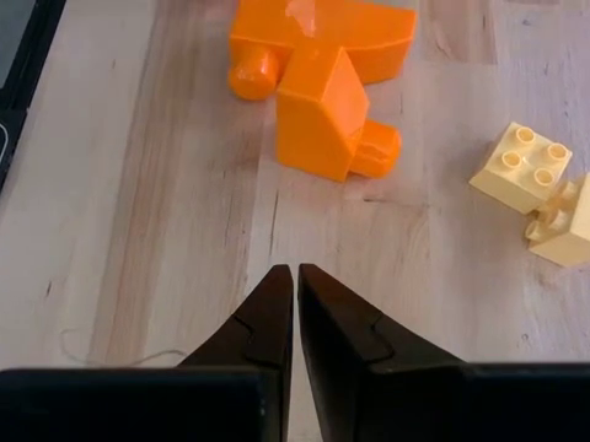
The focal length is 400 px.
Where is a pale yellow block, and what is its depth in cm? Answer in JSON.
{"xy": [518, 177], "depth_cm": 18.8}
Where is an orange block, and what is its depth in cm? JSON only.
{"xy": [332, 143], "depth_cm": 18.1}
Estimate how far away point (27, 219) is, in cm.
21.3
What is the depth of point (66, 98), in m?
0.237
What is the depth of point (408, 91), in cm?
22.9
